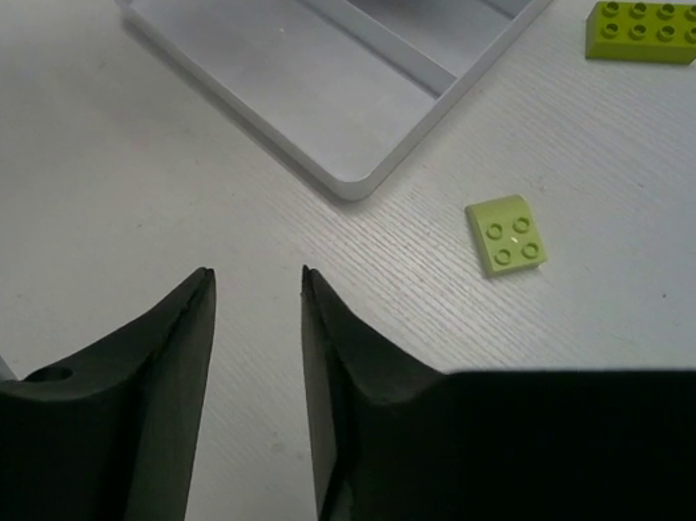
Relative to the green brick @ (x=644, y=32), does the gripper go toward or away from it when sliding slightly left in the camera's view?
Away from

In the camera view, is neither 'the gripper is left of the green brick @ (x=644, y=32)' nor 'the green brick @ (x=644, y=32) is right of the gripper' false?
Yes

